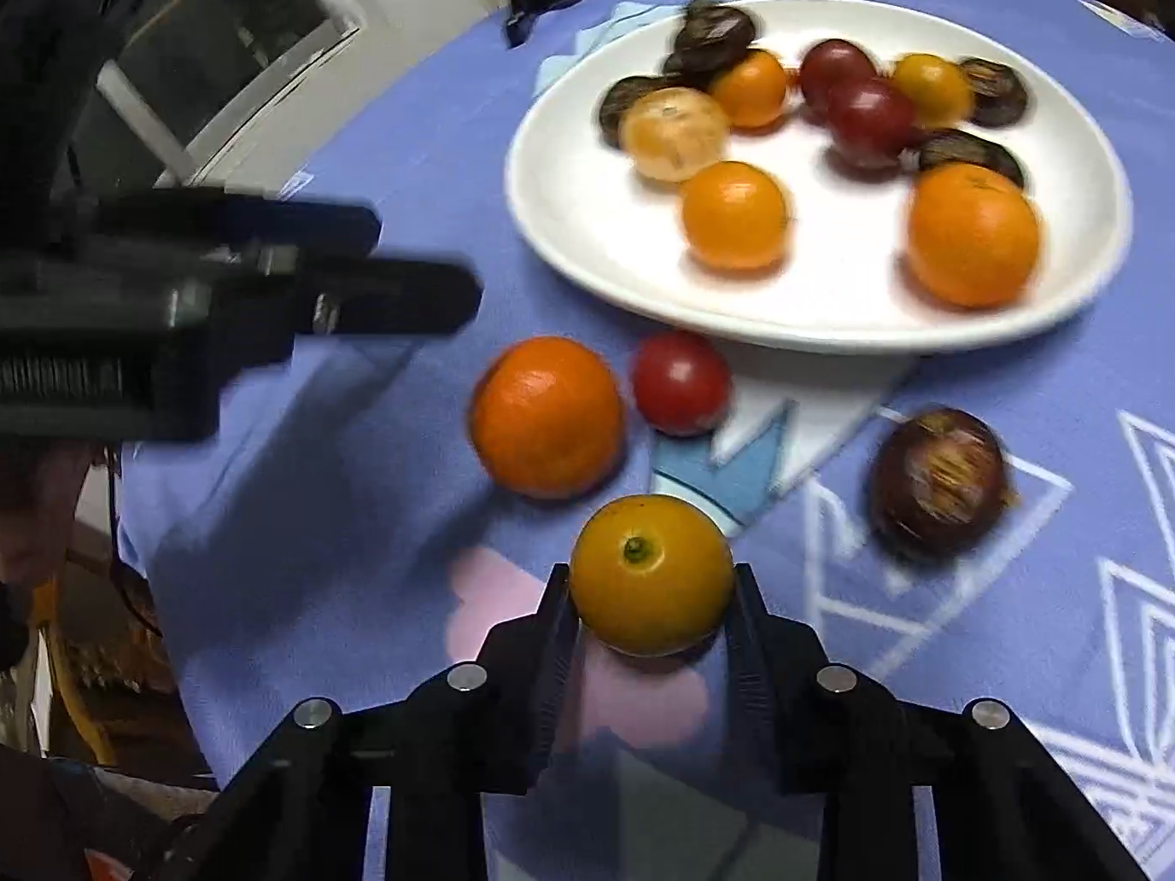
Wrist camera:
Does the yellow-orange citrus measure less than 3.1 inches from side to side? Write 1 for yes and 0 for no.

1

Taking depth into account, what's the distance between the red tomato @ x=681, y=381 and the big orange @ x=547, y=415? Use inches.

Best guess: 1.4 inches.

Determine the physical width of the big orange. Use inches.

About 1.7 inches.

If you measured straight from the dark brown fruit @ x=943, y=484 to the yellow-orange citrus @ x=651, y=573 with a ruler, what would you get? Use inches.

They're about 2.9 inches apart.

